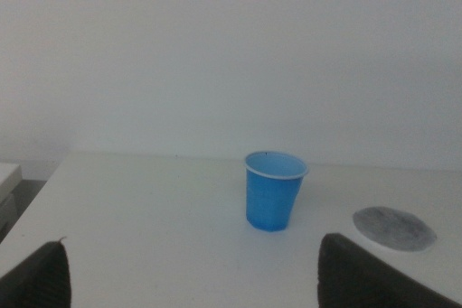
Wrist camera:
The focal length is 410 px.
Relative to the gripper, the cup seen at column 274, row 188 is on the right.
